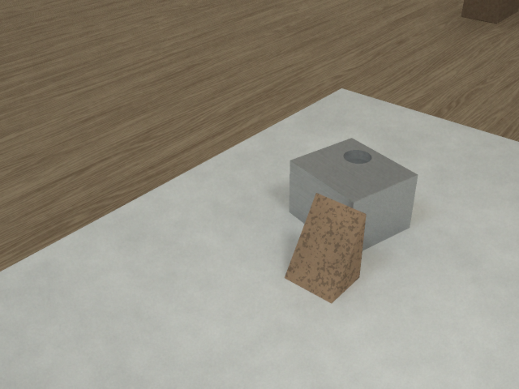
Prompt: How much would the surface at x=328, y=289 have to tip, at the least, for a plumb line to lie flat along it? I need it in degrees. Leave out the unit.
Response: 32

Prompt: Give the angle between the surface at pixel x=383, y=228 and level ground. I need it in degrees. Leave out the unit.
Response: 90

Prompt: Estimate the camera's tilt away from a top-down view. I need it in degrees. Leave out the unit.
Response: 57

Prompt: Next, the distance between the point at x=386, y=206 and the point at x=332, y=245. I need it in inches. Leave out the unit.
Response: 3

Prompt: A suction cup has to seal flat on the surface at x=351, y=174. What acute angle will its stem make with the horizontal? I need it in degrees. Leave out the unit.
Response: 90

